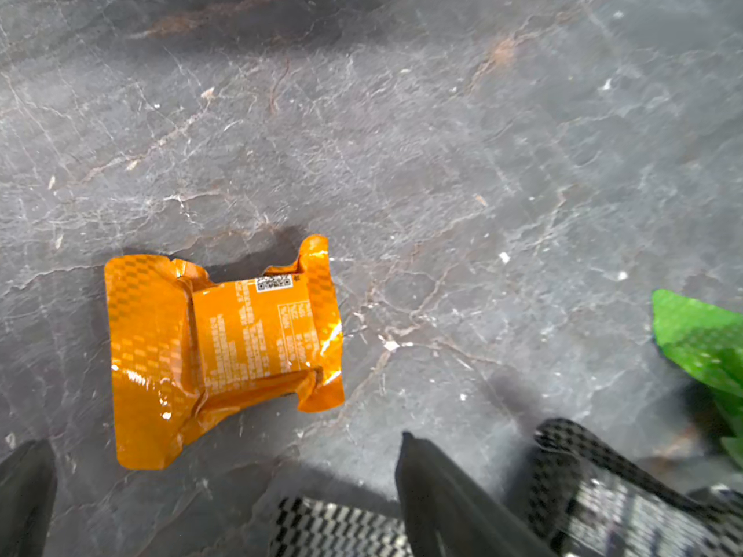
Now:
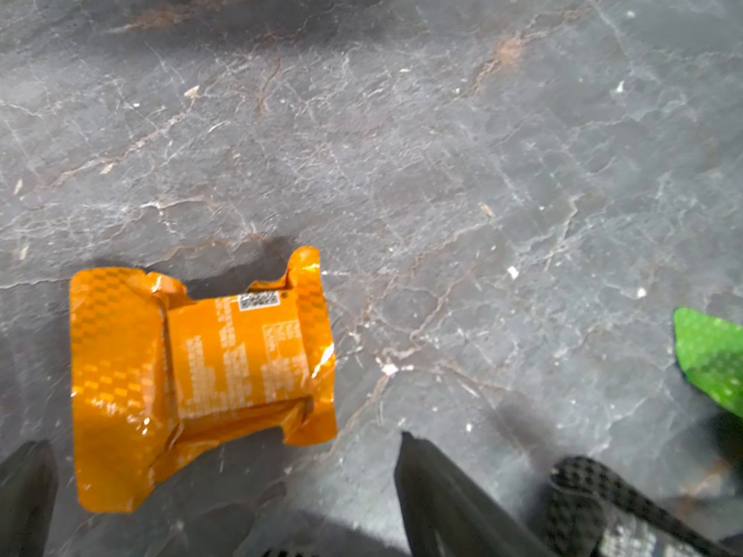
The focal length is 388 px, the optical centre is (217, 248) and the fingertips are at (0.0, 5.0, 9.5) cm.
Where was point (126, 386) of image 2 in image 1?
[157, 359]
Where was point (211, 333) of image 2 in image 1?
[232, 312]
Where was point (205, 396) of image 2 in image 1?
[228, 367]
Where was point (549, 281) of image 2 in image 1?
[538, 265]
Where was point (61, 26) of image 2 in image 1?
[85, 33]
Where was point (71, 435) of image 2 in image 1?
[109, 402]
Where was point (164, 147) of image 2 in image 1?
[183, 145]
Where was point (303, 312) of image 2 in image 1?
[313, 293]
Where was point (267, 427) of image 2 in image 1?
[283, 394]
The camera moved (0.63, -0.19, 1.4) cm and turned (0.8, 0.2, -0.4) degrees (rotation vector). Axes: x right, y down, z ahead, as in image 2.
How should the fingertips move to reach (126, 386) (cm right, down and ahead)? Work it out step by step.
Match in image 1: (157, 359)
Lens distortion: small
Without the rotation = (157, 359) rotated by (-0.8, -0.2, 0.4) degrees = (155, 365)
Parallax in x = 155 − 126 = 29 px
Pixels from centre = 155 − 217 = -62 px
Depth = (focal length × move right − pixels from centre × move ahead) ÷ parallax = (388 × 0.63 − (-62) × 1.4) ÷ 29 = (244.44 − (-86.8)) ÷ 29 = 331.24 ÷ 29 = 11.4 cm
Right of the camera ≈ -2.7 cm
Down from the camera ≈ 3.8 cm
Offset = (right, down, depth) − fingertips = (-2.7, 3.8, 11.4) − (0.0, 5.0, 9.5) = (-2.7, -1.2, 1.9) cm
Is that point where the fingertips would close? no
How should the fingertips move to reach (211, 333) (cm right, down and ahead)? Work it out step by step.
Match in image 1: (232, 312)
Lens distortion: small
Without the rotation = (232, 312) rotated by (-0.8, -0.2, 0.4) degrees = (230, 318)
Parallax in x = 230 − 211 = 19 px
Pixels from centre = 230 − 217 = 13 px
Depth = (focal length × move right − pixels from centre × move ahead) ÷ parallax = (388 × 0.63 − 13 × 1.4) ÷ 19 = (244.44 − 18.2) ÷ 19 = 226.24 ÷ 19 = 11.9 cm
Right of the camera ≈ -0.2 cm
Down from the camera ≈ 2.4 cm
Offset = (right, down, depth) − fingertips = (-0.2, 2.4, 11.9) − (0.0, 5.0, 9.5) = (-0.2, -2.6, 2.4) cm
Is that point where the fingertips would close? no
